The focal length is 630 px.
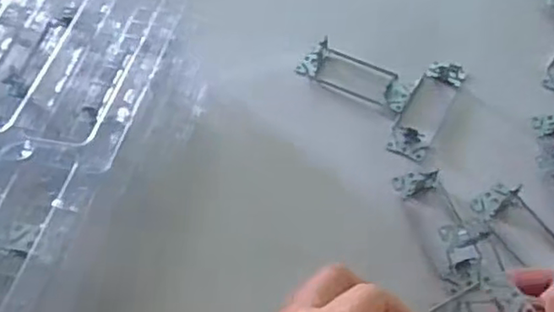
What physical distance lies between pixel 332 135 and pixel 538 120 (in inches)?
6.89

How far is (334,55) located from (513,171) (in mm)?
187

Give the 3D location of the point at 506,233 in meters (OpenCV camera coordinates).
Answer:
(0.172, 0.058, 0.460)

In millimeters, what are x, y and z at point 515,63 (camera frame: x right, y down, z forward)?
(213, -82, 544)

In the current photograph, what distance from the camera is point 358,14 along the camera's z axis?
58.7cm

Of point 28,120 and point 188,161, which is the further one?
point 188,161

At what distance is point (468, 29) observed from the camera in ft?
1.846

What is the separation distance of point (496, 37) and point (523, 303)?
26.9cm

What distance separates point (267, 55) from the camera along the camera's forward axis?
1.856ft

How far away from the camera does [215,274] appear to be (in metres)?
0.489

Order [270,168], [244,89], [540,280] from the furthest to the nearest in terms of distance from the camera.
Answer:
[244,89]
[270,168]
[540,280]

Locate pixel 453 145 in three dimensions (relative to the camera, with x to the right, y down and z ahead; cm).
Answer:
(14.5, -0.9, 50.8)

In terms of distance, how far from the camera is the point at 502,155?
19.76 inches

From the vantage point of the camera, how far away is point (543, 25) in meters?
0.560

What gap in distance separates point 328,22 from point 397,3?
0.070 metres

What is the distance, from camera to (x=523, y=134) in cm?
51.1

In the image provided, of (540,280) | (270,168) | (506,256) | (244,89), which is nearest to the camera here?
(540,280)

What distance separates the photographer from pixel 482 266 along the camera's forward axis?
453 mm

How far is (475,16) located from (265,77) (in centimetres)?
20.4

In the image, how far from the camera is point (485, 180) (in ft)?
1.606

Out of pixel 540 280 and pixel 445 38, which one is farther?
pixel 445 38

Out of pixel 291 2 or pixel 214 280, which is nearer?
pixel 214 280

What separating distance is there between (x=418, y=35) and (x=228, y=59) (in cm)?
17.5
